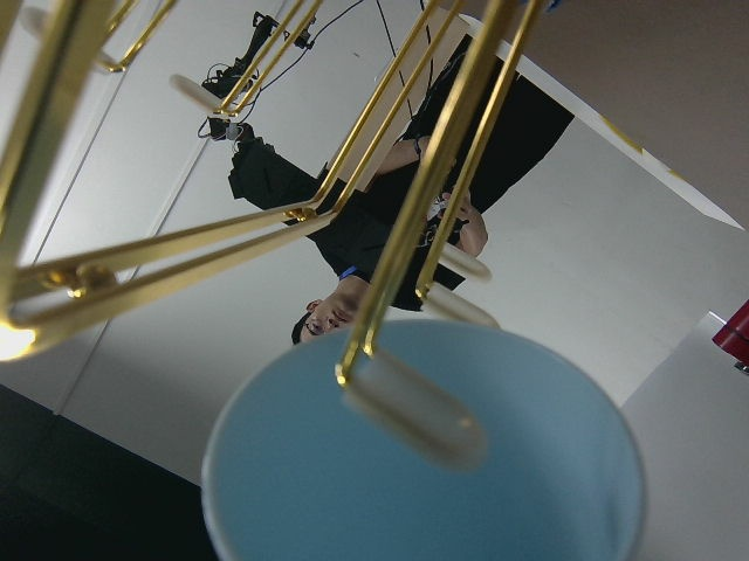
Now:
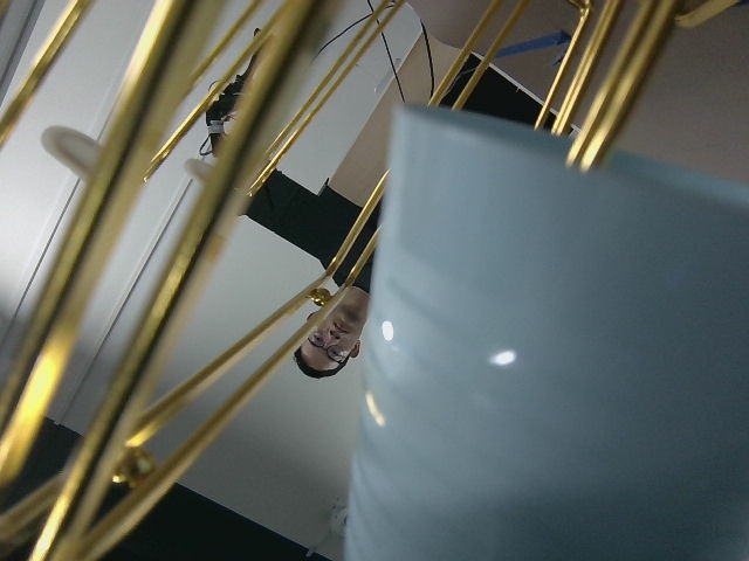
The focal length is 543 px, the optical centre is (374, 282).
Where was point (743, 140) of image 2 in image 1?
[734, 83]
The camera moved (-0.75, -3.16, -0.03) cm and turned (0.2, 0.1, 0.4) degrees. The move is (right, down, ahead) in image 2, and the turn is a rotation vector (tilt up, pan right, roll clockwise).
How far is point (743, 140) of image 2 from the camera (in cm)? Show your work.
Match in image 1: (734, 83)
Lens distortion: small
Without the rotation = (734, 83) rotated by (-0.2, -0.1, -0.4) degrees = (731, 83)
Shift in y = 83 - 140 = -57 px
Pixels from centre = 83 - 282 = -199 px
Depth = (focal length · move down - pixels from centre · move ahead) / shift = (543 · (-3.16) - (-199) · (-0.03)) / (-57) = (-1715.88 - 5.97) / (-57) = -1721.85 / (-57) = 30.2 cm
